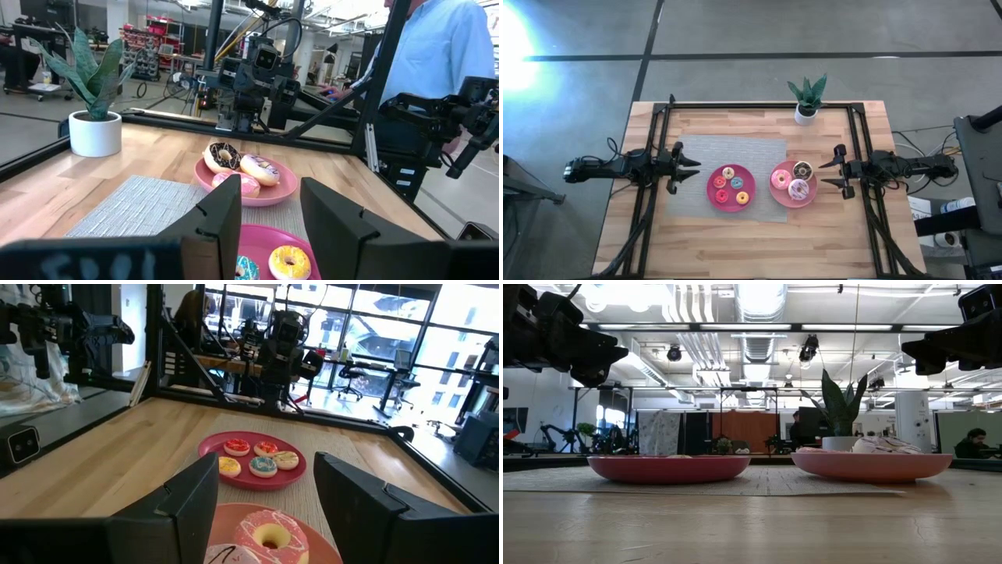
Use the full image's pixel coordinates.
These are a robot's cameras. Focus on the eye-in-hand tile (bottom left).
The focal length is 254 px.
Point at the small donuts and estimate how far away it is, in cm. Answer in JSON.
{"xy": [263, 465], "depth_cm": 44.1}
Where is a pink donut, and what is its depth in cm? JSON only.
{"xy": [269, 534], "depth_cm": 27.7}
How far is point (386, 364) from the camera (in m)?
4.519
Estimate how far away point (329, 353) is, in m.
4.601
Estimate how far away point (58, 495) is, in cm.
32.7
